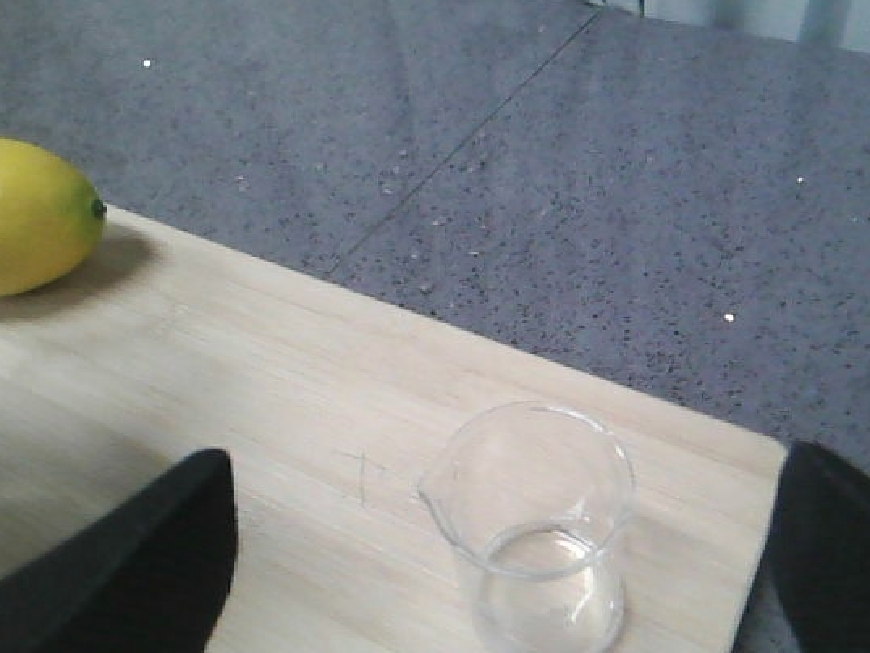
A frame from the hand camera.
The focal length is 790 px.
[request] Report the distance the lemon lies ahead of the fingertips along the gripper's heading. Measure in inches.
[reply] About 8.1 inches.
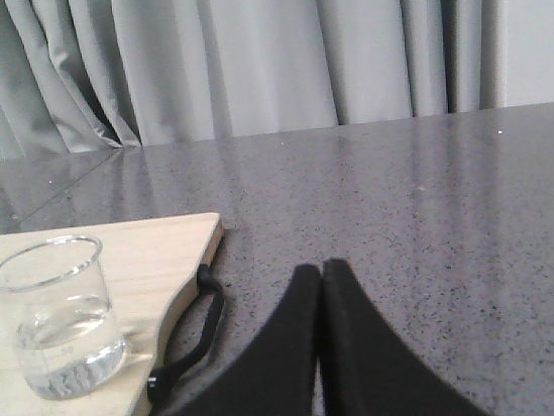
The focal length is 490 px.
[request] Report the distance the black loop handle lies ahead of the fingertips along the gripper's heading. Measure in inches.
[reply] About 3.5 inches.
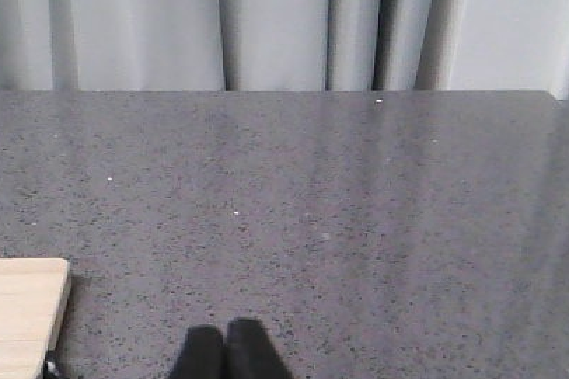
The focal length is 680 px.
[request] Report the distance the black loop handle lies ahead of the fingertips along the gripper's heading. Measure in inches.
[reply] About 8.3 inches.
